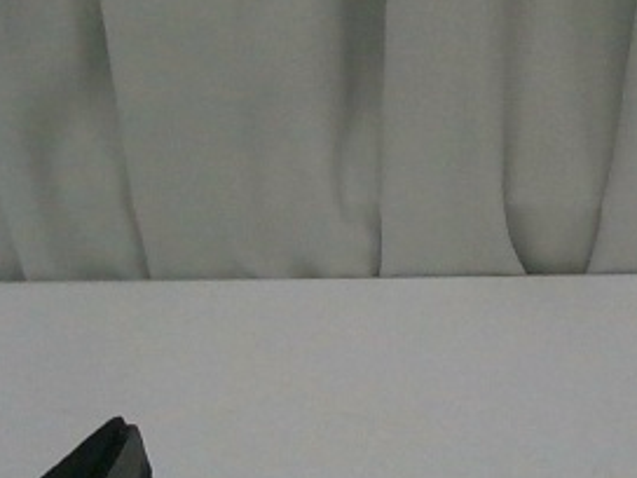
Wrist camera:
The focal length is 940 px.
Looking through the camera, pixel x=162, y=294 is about 58.6 centimeters away.
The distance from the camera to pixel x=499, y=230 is 54.8 centimeters.
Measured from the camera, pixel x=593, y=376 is 49.4 centimeters away.
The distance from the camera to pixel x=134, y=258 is 59.2 centimeters.
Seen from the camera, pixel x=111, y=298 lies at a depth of 58.7 centimeters.
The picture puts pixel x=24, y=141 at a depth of 53.5 centimeters.
